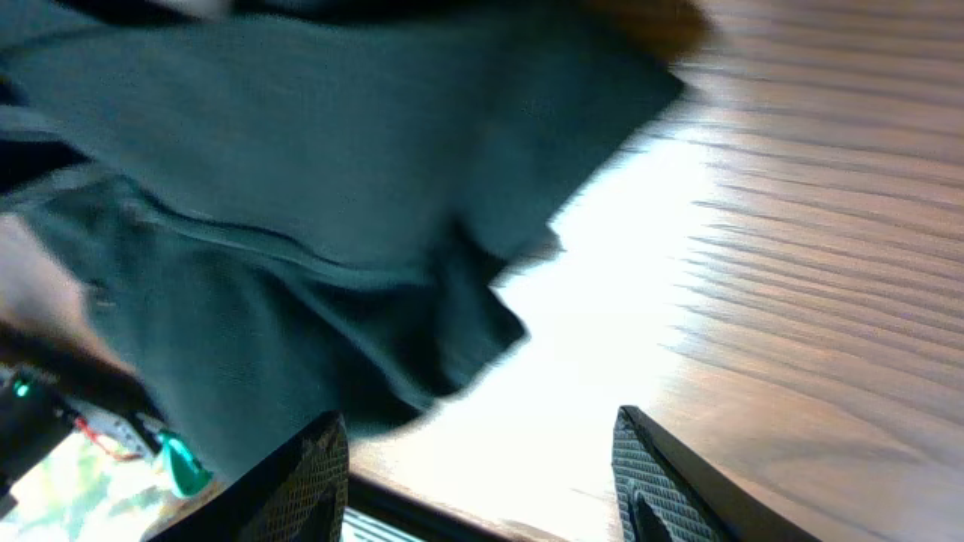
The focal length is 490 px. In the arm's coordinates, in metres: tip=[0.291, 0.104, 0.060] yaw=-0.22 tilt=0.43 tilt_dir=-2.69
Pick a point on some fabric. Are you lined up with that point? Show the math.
Fabric: at (326, 170)
Spot straight below the gripper: (560, 236)
Offset right in the image ≈ -0.061 m
Offset up in the image ≈ 0.023 m
Image right, in the arm's axes = (cos(yaw), sin(yaw)) = (cos(-0.22), sin(-0.22)) = (0.976, -0.218)
Image up, in the arm's axes = (-sin(yaw), cos(yaw)) = (0.218, 0.976)
Move = offset right × image right + offset up × image up = -0.061 × (0.976, -0.218) + 0.023 × (0.218, 0.976) = (-0.055, 0.036) m
Target = tip + move = (0.291, 0.104) + (-0.055, 0.036) = (0.236, 0.140) m
Length of the move = √((-0.055)² + 0.036²) = 0.066 m
Lined up (within 0.02 m)? 0.066 ≥ 0.02, so no
